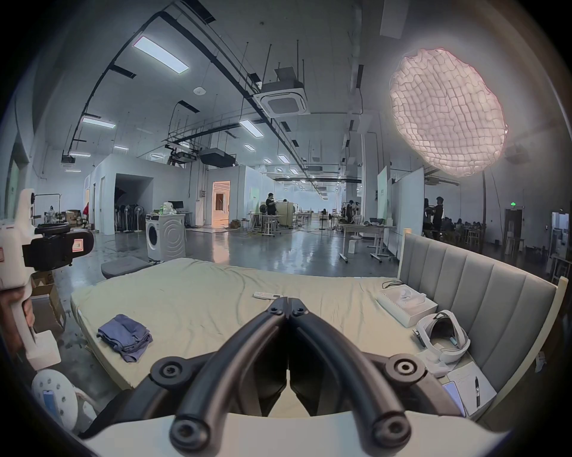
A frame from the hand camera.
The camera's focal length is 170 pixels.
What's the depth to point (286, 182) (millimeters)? 7387 mm or so.
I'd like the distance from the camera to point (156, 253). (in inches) Looks like 94.1 in.
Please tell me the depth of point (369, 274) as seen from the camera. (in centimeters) Approximately 247.3 cm.
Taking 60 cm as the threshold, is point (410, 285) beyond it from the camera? Yep.
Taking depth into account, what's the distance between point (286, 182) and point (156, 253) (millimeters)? About 6039 mm, straight-line.
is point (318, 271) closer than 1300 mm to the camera Nope.
